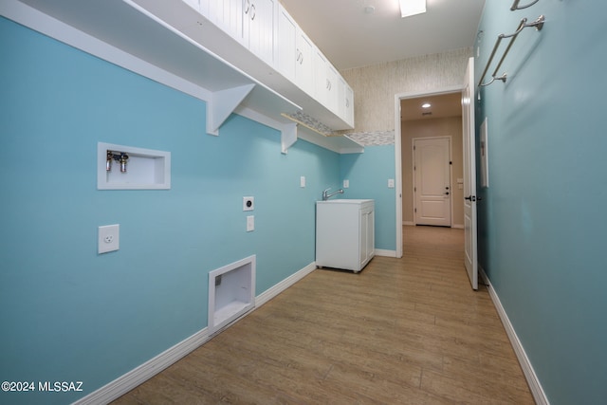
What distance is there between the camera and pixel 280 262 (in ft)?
8.03

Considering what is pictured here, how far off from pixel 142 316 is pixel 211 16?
1534 millimetres

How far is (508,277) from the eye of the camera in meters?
1.75

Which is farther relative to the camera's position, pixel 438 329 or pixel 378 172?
pixel 378 172

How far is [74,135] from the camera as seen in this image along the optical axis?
1.03m

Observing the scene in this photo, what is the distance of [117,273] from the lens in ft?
3.84

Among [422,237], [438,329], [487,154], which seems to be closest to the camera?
[438,329]

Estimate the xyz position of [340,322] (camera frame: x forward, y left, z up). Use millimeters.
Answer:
(1872, -274, -881)

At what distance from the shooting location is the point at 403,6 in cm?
253

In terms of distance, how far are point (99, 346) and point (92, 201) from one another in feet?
2.06

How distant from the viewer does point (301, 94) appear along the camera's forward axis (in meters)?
2.21

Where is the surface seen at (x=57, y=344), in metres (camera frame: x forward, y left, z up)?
(0.99, 0.95, -0.55)

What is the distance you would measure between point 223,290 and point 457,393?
5.19 feet

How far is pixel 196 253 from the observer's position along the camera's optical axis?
158cm

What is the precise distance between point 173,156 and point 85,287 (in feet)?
2.40

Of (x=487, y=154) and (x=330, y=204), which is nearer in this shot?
(x=487, y=154)

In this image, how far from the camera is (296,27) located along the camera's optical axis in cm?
212

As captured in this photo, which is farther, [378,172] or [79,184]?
[378,172]

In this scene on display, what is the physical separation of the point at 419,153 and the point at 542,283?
6237 mm

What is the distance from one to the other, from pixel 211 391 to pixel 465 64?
4.27m

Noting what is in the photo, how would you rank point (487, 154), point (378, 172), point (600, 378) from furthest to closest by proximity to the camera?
point (378, 172) → point (487, 154) → point (600, 378)

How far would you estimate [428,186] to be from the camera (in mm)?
6758

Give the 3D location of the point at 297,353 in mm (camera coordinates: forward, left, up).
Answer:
(1523, 37, -897)
